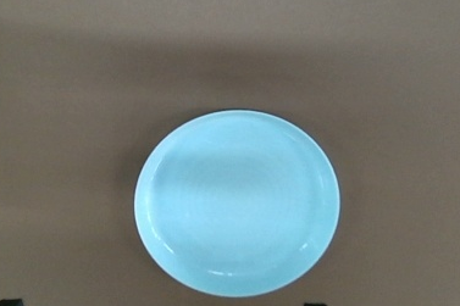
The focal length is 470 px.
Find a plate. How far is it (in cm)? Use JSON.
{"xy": [238, 193], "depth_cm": 43.8}
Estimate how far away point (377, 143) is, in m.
0.423
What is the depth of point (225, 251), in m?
0.453
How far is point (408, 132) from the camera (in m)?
0.418
